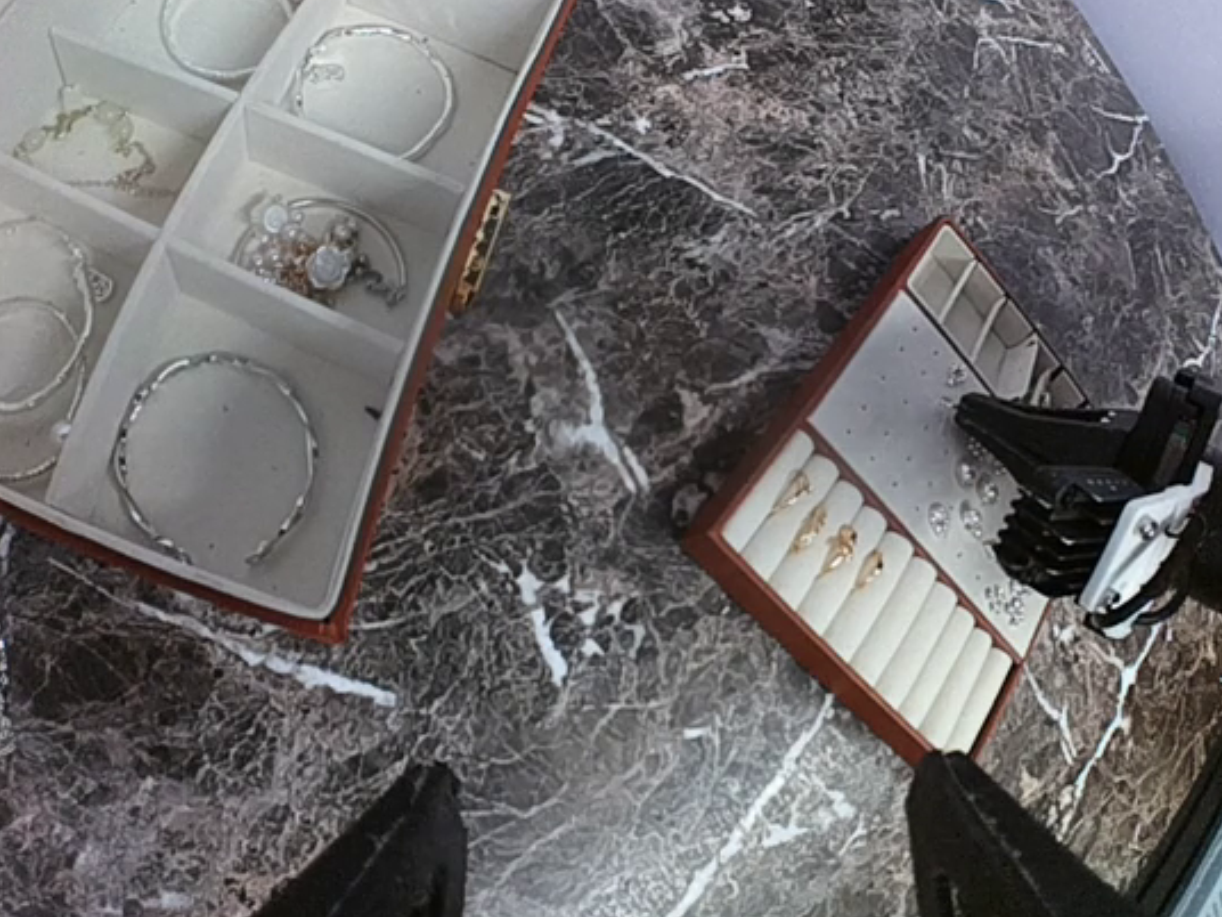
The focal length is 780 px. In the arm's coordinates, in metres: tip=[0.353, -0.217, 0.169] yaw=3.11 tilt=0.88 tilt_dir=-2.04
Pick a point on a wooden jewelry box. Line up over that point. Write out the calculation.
Wooden jewelry box: at (64, 28)
Going straight down, the gripper lands at: (458, 719)
Error right in the image ≈ -0.167 m
Error up in the image ≈ 0.193 m
Image right, in the arm's axes = (cos(yaw), sin(yaw)) = (cos(3.11), sin(3.11)) = (-1.000, 0.032)
Image up, in the arm's axes = (-sin(yaw), cos(yaw)) = (-0.032, -1.000)
Move = error right × image right + error up × image up = -0.167 × (-1.000, 0.032) + 0.193 × (-0.032, -1.000) = (0.161, -0.198) m
Target = tip + move = (0.353, -0.217) + (0.161, -0.198) = (0.514, -0.415) m
Distance to move = √(0.161² + (-0.198)²) = 0.255 m
Already lined up (within 0.02 m)? 0.255 ≥ 0.02, so no
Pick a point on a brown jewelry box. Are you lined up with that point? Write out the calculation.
Brown jewelry box: at (707, 544)
Going straight down, the gripper lands at: (458, 719)
Error right in the image ≈ 0.077 m
Error up in the image ≈ 0.058 m
Image right, in the arm's axes = (cos(yaw), sin(yaw)) = (cos(3.11), sin(3.11)) = (-1.000, 0.032)
Image up, in the arm's axes = (-sin(yaw), cos(yaw)) = (-0.032, -1.000)
Move = error right × image right + error up × image up = 0.077 × (-1.000, 0.032) + 0.058 × (-0.032, -1.000) = (-0.079, -0.056) m
Target = tip + move = (0.353, -0.217) + (-0.079, -0.056) = (0.274, -0.273) m
Distance to move = √((-0.079)² + (-0.056)²) = 0.097 m
Lined up (within 0.02 m)? 0.097 ≥ 0.02, so no
